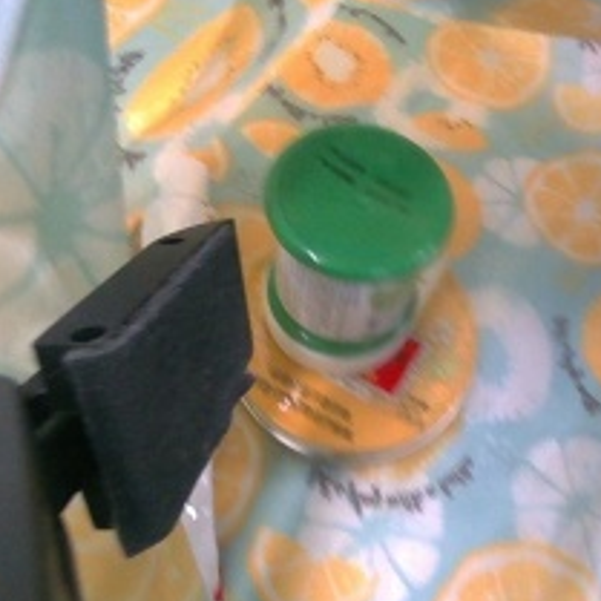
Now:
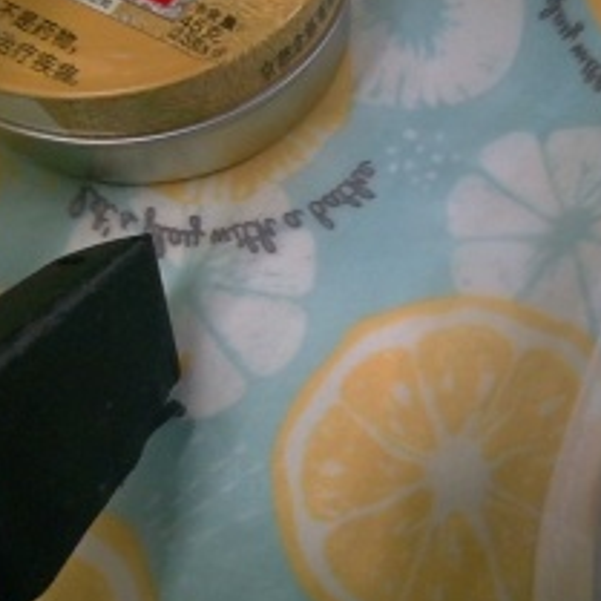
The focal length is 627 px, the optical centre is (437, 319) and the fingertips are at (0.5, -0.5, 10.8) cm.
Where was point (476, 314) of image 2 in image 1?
[530, 553]
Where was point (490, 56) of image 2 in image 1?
[533, 391]
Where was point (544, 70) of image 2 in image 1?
[562, 400]
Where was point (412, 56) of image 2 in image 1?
[491, 390]
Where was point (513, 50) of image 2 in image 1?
[545, 387]
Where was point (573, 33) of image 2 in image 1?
[578, 376]
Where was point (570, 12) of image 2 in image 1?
[576, 364]
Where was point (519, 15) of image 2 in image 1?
[548, 365]
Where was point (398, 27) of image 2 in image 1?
[483, 373]
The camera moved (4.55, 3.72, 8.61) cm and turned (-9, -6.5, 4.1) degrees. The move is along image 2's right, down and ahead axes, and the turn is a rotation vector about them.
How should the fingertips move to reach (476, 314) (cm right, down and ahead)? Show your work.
Match in image 1: (530, 553)
Lens distortion: small
With the camera's turn undone = (530, 553) rotated by (9, 6.5, -4.1) degrees = (611, 441)
Disparity in x = 611 - 476 = 135 px
Pixels from centre = 611 - 437 = 174 px
Depth = (focal length · move right - pixels from centre · move ahead) / disparity = (627 · 4.55 - 174 · 8.61) / 135 = (2852.85 - 1498.14) / 135 = 1354.71 / 135 = 10.0 cm
Right of the camera = (x - centre x) · depth / focal length = (476 - 437) · 10.0 / 627 = 0.6 cm
Down from the camera = (y - centre y) · depth / focal length = (314 - 319) · 10.0 / 627 = -0.1 cm
Offset = (right, down, depth) - fingertips = (0.6, -0.1, 10.0) - (0.5, -0.5, 10.8) = (0.1, 0.4, -0.8) cm
Would the fingertips close on that exact spot? yes
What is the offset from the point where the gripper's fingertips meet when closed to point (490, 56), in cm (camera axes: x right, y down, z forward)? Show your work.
Match in image 1: (533, 391)
Lens distortion: small
With the camera's turn undone = (533, 391) rotated by (9, 6.5, -4.1) degrees = (608, 283)
Disparity in y = 283 - 56 = 227 px
Pixels from centre = 283 - 319 = -36 px
Depth = (focal length · move down - pixels from centre · move ahead) / disparity = (627 · 3.72 - (-36) · 8.61) / 227 = (2332.44 - (-309.96)) / 227 = 2642.4 / 227 = 11.6 cm
Right of the camera = (x - centre x) · depth / focal length = (490 - 437) · 11.6 / 627 = 1.0 cm
Down from the camera = (y - centre y) · depth / focal length = (56 - 319) · 11.6 / 627 = -4.9 cm
Offset = (right, down, depth) - fingertips = (1.0, -4.9, 11.6) - (0.5, -0.5, 10.8) = (0.5, -4.4, 0.8) cm
Would the fingertips close on that exact spot? no
